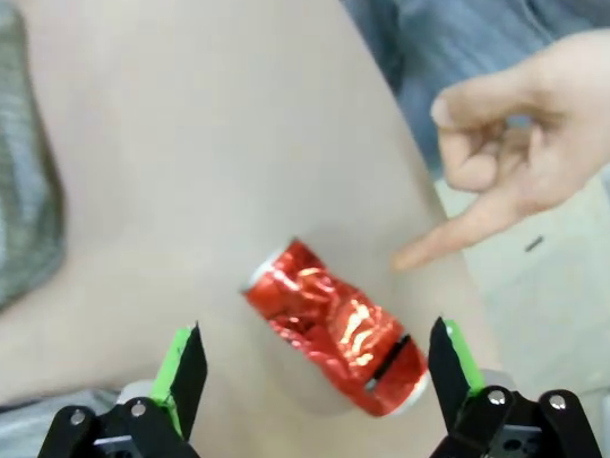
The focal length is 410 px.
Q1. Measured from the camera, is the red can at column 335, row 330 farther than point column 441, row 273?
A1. No

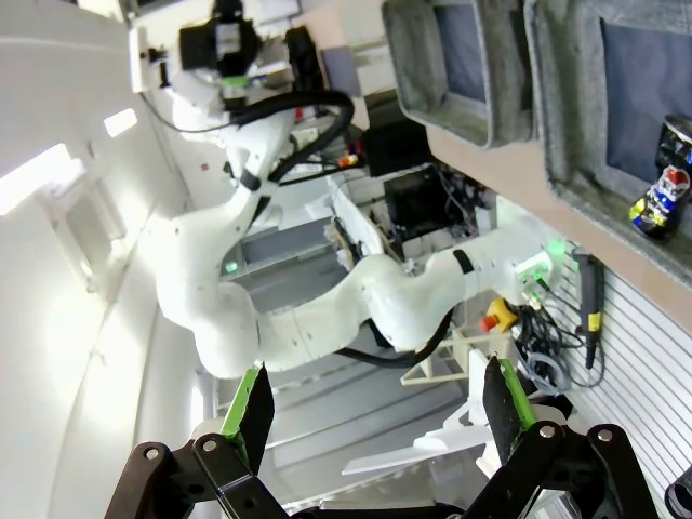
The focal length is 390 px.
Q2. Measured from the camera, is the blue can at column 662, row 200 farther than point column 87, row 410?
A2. No

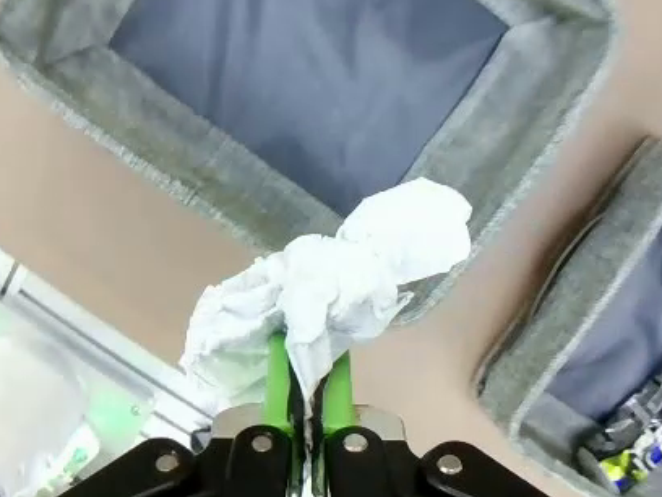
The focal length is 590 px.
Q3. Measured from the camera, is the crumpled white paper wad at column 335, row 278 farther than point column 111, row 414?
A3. No

